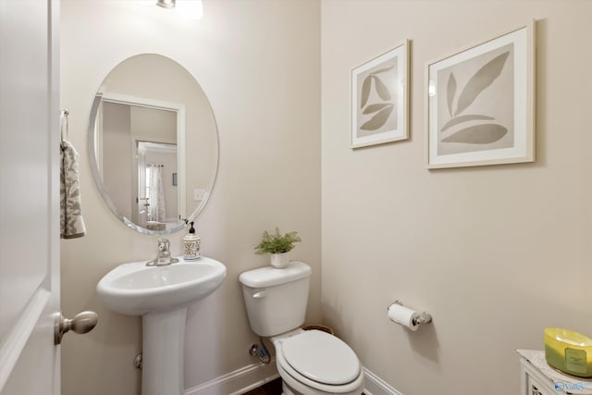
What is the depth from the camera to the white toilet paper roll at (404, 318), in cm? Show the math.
Edges: (387, 309), (418, 324)
Real span across the line of sight ≈ 17.0 cm
Span in the image = √((418 − 387)² + (324 − 309)²) = 34 px
Focal length ≈ 280 px
Depth = focal length × real span ÷ span in the image = 280 × 17.0 ÷ 34 = 140.0 cm
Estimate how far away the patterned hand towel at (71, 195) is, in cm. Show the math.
Edges: (69, 141), (69, 239)
Real span across the line of sight ≈ 35.6 cm
Span in the image = 239 − 141 = 98 px
Depth = focal length × real span ÷ span in the image = 280 × 35.6 ÷ 98 = 101.7 cm
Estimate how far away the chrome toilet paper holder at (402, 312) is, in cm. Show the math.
Edges: (388, 306), (431, 322)
Real span across the line of sight ≈ 22.1 cm
Span in the image = √((431 − 388)² + (322 − 306)²) = 46 px
Depth = focal length × real span ÷ span in the image = 280 × 22.1 ÷ 46 = 134.5 cm
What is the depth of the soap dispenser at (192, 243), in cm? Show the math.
Edges: (191, 221), (191, 260)
Real span across the line of sight ≈ 19.9 cm
Span in the image = 260 − 221 = 39 px
Depth = focal length × real span ÷ span in the image = 280 × 19.9 ÷ 39 = 142.9 cm
